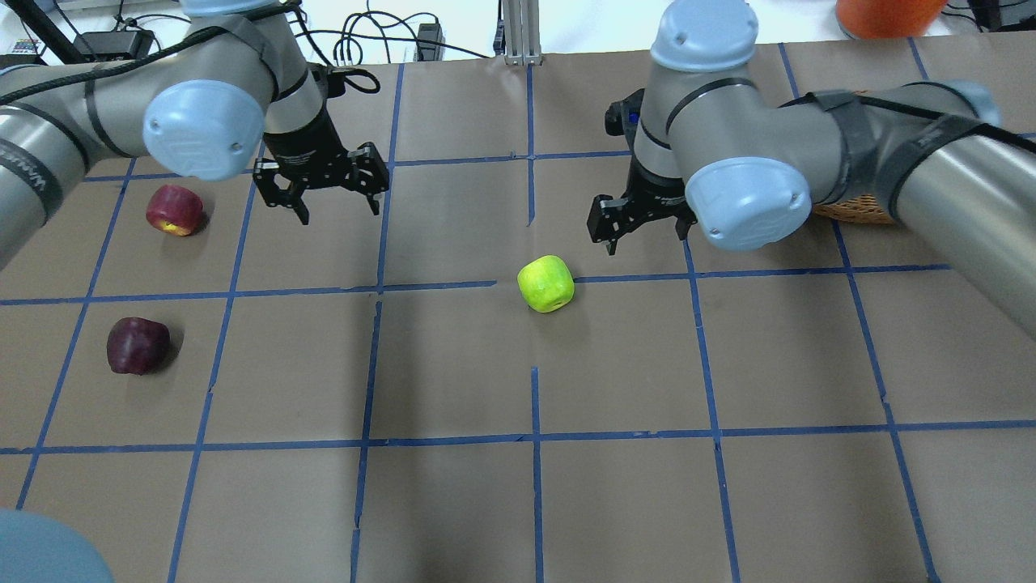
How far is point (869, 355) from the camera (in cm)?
80.7
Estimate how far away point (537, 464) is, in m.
0.772
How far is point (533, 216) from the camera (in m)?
0.935
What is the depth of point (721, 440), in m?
0.771
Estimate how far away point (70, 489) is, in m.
0.795
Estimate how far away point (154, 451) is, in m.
0.804
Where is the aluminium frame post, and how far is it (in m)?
(522, 47), 1.035 m
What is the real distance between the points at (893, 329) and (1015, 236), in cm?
58.3
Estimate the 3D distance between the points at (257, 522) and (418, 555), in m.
0.226
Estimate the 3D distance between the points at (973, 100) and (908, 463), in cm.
53.6
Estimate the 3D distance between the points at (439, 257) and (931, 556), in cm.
77.5
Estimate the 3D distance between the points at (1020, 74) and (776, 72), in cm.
41.5
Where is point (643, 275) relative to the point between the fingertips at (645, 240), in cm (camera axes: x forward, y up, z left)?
16.0, -4.1, -3.3
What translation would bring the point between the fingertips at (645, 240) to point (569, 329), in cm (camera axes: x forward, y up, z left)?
13.2, -12.3, 8.5
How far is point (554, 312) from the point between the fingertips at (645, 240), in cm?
20.4
